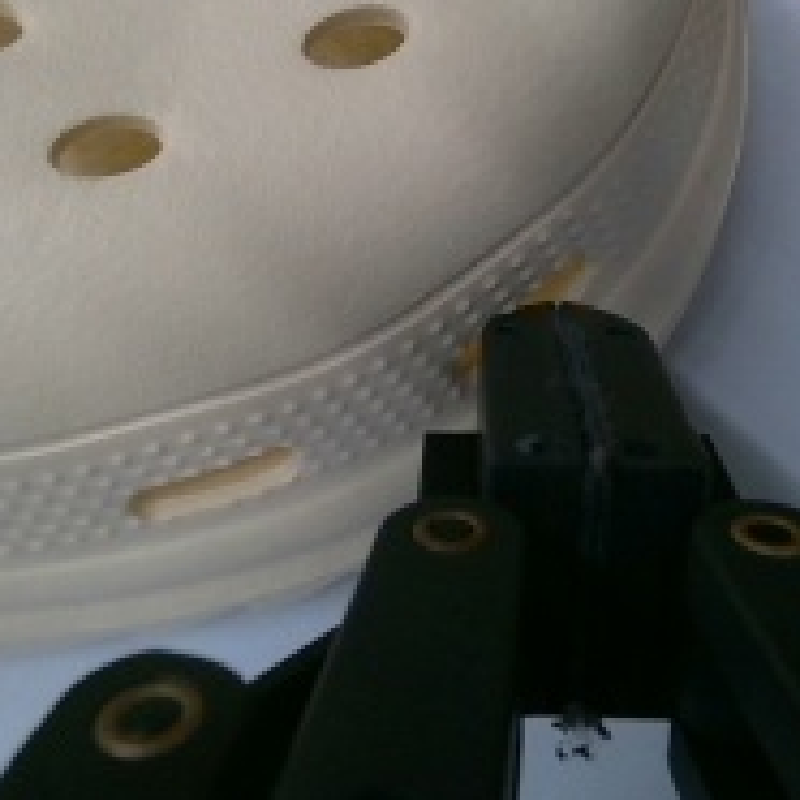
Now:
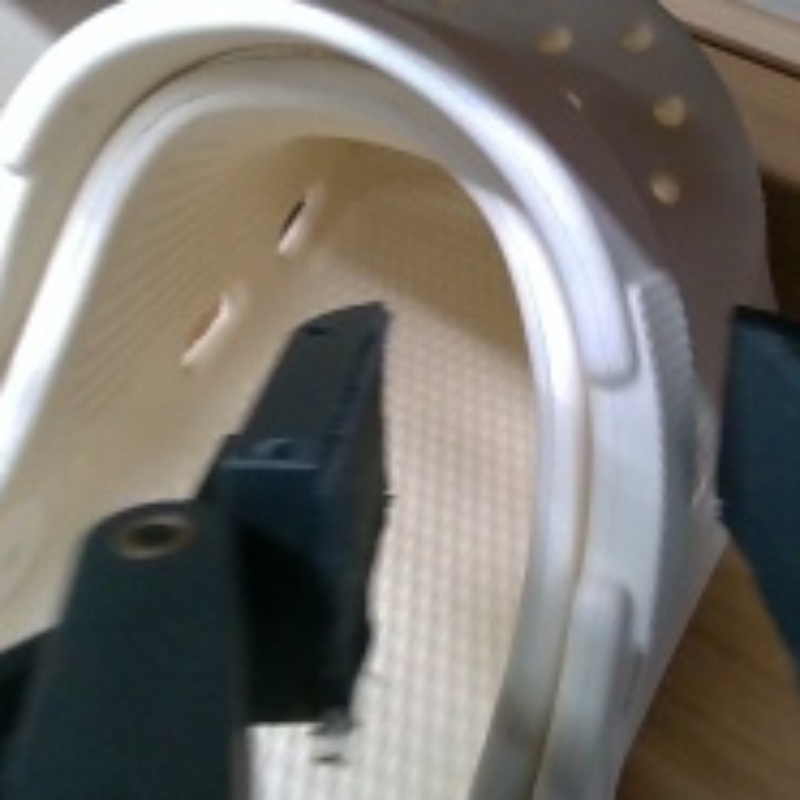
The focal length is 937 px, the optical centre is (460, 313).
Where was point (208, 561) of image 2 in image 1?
on the gripper
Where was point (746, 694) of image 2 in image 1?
out of view
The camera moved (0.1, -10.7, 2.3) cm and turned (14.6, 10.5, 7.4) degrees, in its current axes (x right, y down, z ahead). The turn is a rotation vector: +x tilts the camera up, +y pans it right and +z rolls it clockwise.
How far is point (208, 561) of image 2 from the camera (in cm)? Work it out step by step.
Match in image 1: it moves with the camera, so can't triangulate
Estimated depth ≈ 6.5 cm
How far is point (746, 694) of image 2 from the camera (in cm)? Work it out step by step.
Match in image 1: out of view, so can't triangulate
Estimated depth ≈ 16.5 cm
